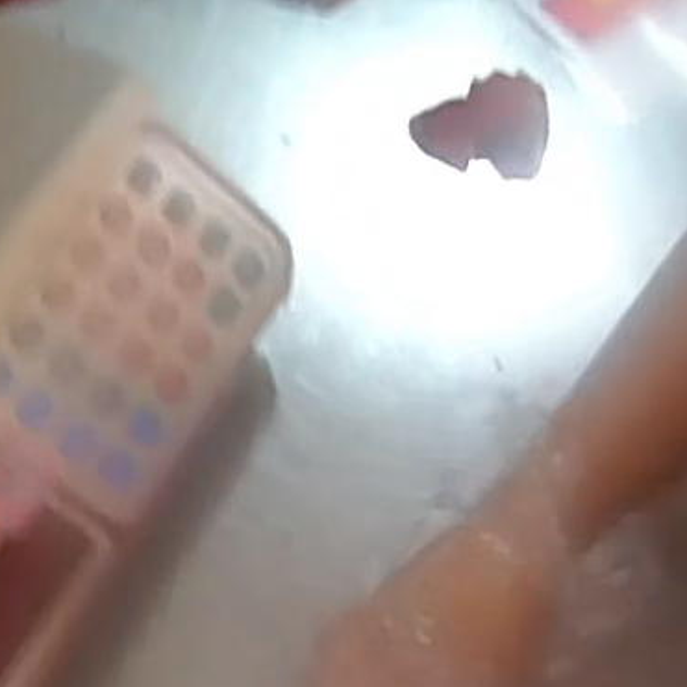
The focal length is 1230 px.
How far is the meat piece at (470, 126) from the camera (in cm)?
57.1
